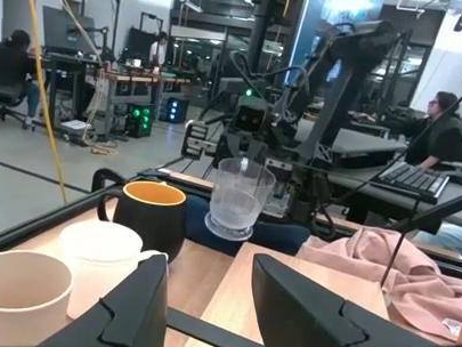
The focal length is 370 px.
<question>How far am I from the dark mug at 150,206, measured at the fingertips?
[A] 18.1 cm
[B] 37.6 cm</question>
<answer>[B]</answer>
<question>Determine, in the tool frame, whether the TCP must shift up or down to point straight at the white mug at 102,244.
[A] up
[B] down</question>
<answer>[B]</answer>
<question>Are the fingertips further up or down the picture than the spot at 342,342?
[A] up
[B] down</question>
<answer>[A]</answer>
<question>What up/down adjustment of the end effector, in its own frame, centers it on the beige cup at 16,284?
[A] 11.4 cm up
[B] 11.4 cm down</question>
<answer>[B]</answer>
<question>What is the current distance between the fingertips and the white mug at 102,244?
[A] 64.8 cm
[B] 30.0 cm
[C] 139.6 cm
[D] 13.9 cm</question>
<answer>[B]</answer>
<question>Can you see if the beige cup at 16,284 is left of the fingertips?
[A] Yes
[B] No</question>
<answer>[A]</answer>
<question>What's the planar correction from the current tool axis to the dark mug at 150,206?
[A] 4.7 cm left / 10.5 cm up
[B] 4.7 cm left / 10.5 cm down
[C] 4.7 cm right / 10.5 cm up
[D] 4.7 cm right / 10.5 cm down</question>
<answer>[B]</answer>
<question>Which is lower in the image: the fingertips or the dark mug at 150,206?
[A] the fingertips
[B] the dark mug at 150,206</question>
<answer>[A]</answer>
